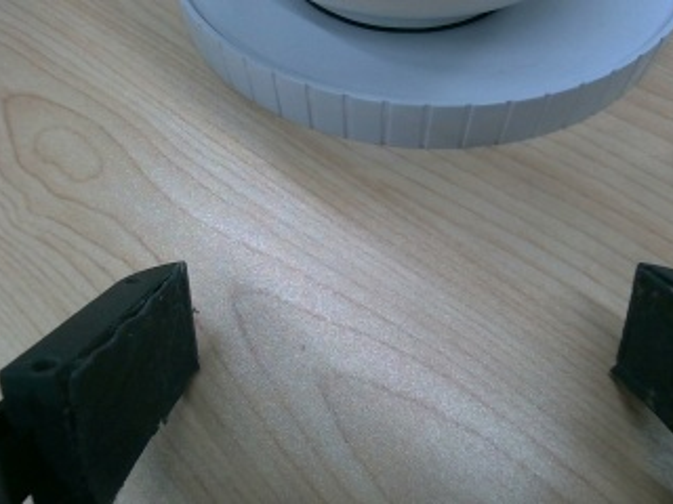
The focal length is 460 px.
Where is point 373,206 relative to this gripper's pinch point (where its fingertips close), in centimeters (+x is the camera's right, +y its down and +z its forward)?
(-0.7, -1.8, 0.2)

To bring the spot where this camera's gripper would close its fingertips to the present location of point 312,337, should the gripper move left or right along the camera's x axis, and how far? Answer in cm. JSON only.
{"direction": "left", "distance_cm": 2.1}

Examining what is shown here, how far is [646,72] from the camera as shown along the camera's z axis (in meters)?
0.129

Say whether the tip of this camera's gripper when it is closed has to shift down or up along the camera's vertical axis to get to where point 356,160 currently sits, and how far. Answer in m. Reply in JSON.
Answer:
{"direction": "up", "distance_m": 0.030}

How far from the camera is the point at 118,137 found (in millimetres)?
129

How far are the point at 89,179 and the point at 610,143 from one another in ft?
0.454

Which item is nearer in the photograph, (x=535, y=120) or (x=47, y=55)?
(x=535, y=120)

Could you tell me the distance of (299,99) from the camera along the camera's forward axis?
0.391ft

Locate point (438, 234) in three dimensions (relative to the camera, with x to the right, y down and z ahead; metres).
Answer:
(0.025, -0.004, 0.109)

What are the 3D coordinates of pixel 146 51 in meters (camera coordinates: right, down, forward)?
(-0.059, -0.062, 0.145)

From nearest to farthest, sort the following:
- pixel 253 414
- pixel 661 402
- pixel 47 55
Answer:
pixel 661 402
pixel 253 414
pixel 47 55

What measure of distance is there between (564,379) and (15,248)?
5.08 inches

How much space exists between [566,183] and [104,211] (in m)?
0.117

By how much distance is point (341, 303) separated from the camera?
0.102m

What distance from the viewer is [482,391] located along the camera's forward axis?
0.091 meters

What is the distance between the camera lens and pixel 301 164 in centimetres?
12.1

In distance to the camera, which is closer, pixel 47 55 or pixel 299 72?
pixel 299 72

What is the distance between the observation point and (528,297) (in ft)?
0.327

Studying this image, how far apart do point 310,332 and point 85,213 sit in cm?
6.6

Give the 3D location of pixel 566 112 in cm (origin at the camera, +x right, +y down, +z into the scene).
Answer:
(6.1, -3.7, 11.6)

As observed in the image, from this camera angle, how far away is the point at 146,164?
0.124m

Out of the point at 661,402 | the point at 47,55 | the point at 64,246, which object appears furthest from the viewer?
the point at 47,55

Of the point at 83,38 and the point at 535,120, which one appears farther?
the point at 83,38

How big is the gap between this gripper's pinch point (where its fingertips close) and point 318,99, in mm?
50

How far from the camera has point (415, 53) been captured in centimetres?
11.9

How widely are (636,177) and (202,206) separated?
11.1 centimetres
